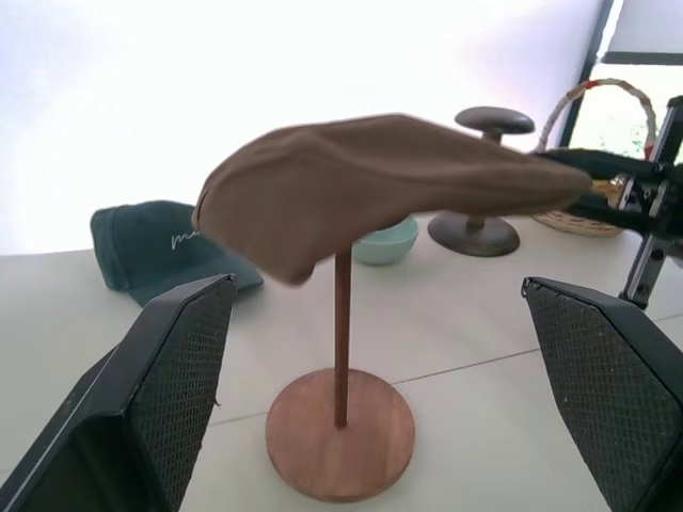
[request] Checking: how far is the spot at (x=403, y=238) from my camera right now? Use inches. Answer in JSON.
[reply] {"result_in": 24.7}
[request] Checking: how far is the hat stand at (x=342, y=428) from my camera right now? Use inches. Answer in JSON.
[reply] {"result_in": 15.2}
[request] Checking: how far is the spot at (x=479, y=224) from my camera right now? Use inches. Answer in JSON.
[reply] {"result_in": 28.4}
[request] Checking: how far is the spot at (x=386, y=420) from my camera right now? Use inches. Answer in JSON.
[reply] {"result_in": 15.5}
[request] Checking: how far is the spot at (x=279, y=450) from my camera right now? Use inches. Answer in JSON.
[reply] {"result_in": 14.4}
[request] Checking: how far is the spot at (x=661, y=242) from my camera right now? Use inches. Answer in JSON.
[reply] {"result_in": 8.7}
